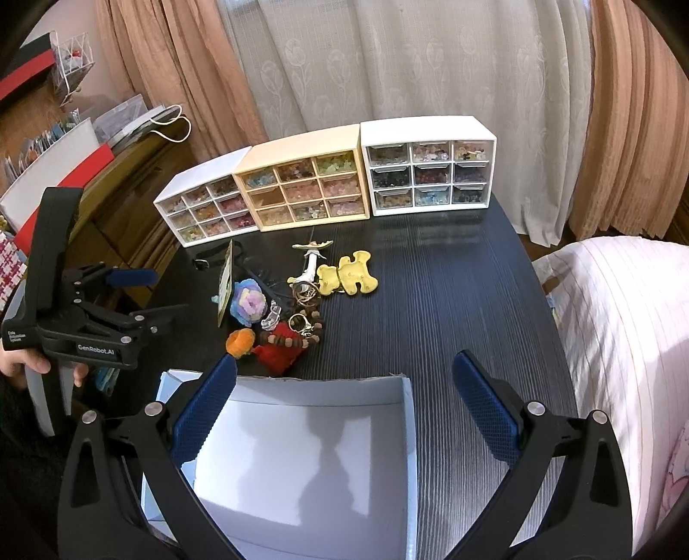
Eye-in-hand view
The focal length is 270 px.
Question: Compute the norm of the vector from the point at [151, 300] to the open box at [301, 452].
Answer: 36.8 centimeters

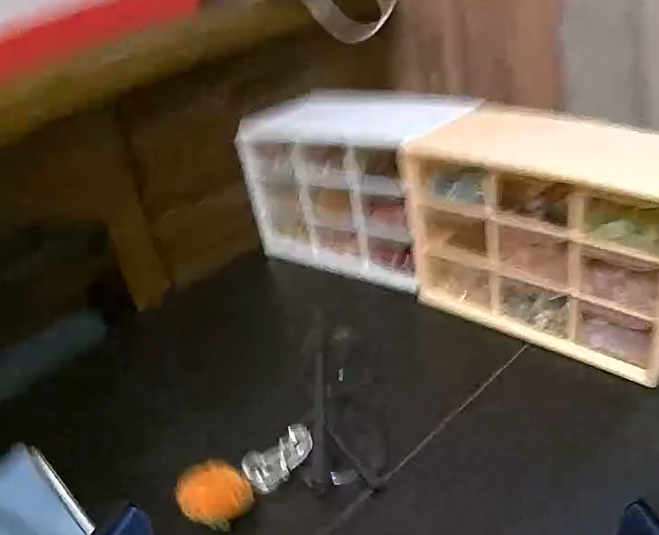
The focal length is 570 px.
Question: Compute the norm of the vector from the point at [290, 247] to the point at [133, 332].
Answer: 15.7 centimeters

